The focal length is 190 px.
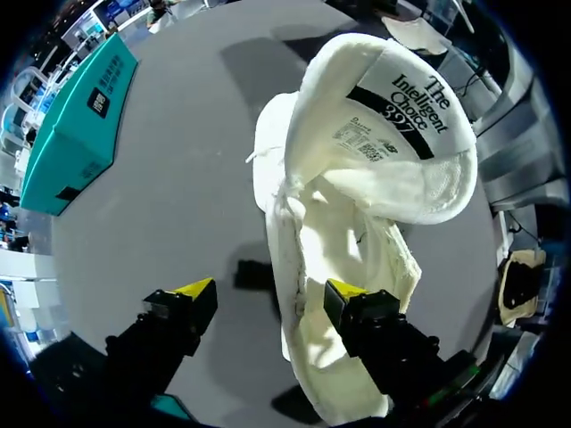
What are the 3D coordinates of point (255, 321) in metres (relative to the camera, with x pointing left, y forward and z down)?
(0.025, 0.176, 0.114)

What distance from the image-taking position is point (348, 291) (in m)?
0.086

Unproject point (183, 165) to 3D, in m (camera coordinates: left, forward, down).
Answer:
(0.120, 0.210, -0.060)

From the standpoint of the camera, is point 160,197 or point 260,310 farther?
point 160,197

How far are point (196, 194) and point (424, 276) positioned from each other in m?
0.292

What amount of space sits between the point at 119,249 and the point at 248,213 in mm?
205

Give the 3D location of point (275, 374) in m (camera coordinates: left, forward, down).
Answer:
(0.005, 0.161, 0.189)

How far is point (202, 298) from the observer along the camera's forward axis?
87 mm

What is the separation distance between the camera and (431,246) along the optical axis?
17.8cm

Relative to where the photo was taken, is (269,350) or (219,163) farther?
(219,163)

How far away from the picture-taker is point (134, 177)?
21.3 centimetres

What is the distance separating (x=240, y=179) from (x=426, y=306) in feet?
0.925

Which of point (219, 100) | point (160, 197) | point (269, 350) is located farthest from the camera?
point (219, 100)

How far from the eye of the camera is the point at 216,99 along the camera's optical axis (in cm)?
22.8

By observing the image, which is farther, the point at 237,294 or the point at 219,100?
the point at 219,100

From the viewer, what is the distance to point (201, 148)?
0.213 meters

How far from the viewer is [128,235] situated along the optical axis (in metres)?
0.198

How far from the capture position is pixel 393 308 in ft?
0.205

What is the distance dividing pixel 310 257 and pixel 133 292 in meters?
0.239

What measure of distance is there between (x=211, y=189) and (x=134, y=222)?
0.127 meters

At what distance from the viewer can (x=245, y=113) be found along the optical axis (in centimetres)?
21.9

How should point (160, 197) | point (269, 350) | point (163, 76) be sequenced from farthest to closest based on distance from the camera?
point (163, 76) > point (160, 197) > point (269, 350)

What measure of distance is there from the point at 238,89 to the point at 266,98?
0.049 metres
